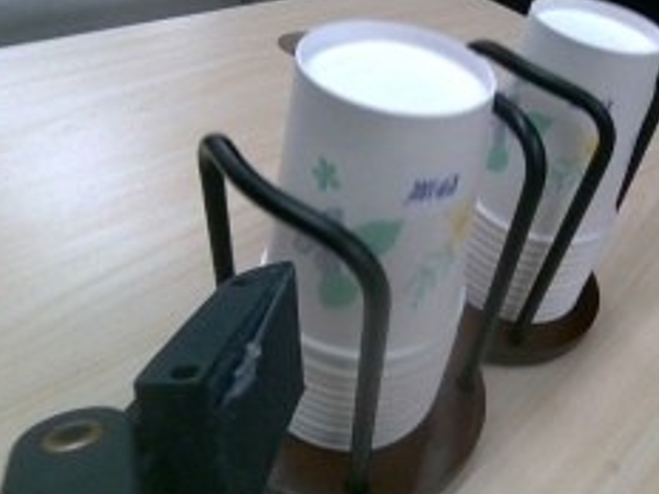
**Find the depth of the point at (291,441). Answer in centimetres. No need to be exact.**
about 23 cm

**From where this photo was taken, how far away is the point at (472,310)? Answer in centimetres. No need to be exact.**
about 28 cm

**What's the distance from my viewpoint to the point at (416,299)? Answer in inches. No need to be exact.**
about 7 in

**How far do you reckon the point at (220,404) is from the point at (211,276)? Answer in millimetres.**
about 235 mm

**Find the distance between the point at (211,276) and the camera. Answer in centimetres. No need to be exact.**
about 30 cm

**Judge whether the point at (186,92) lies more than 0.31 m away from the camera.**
yep

